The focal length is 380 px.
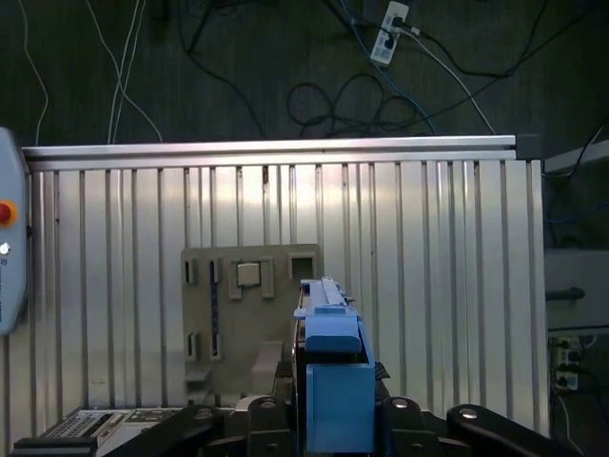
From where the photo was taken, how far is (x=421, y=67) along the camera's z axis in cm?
141.9

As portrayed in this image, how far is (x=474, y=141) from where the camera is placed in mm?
568

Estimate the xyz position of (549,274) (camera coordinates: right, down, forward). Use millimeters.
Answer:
(667, 110, 1010)

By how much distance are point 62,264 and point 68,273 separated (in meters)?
0.018

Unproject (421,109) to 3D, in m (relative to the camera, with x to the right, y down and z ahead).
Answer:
(0.446, -0.468, 1.418)

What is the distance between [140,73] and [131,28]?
0.594 feet

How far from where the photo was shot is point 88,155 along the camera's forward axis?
1.873 feet

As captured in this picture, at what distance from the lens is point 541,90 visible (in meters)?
1.413

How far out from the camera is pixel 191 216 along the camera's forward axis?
0.571 meters

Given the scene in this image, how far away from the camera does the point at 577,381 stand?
137.2cm

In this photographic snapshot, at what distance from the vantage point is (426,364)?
1.856 feet

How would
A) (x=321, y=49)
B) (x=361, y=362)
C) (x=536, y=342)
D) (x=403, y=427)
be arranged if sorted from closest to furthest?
(x=403, y=427)
(x=361, y=362)
(x=536, y=342)
(x=321, y=49)

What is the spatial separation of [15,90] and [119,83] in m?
0.407

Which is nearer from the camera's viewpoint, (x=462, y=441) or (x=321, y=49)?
(x=462, y=441)

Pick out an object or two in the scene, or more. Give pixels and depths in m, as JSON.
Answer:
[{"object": "floor", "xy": [239, 67], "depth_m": 1.423}]

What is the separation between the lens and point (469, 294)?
0.568 metres

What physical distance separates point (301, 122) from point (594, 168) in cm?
112.9

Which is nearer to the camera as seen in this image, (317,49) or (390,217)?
(390,217)
